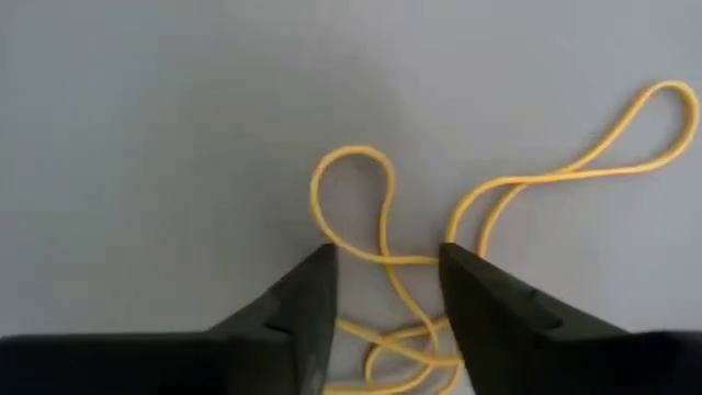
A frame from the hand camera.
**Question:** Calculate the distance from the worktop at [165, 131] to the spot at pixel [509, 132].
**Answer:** 8.8 centimeters

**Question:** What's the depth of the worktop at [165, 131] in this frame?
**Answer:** 8.5 centimeters

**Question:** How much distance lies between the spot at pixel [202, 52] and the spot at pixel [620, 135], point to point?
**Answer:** 11.3 centimeters

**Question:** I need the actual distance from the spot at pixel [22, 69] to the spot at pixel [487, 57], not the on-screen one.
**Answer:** 10.8 centimeters

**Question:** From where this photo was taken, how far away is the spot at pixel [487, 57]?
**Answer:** 9.0 centimeters

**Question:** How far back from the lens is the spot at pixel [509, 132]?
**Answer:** 9.6 centimeters

